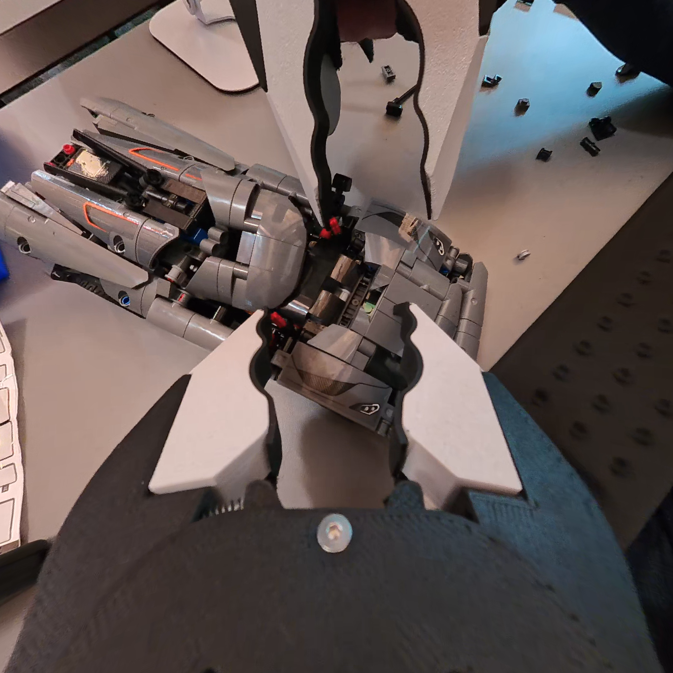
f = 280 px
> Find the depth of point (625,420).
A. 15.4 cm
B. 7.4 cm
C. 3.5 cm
A.
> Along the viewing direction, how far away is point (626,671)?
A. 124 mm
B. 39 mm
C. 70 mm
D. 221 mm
B.
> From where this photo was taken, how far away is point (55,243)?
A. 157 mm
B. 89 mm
A.
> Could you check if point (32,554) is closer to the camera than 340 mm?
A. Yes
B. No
A.
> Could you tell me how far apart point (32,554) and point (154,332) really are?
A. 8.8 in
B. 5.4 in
B.
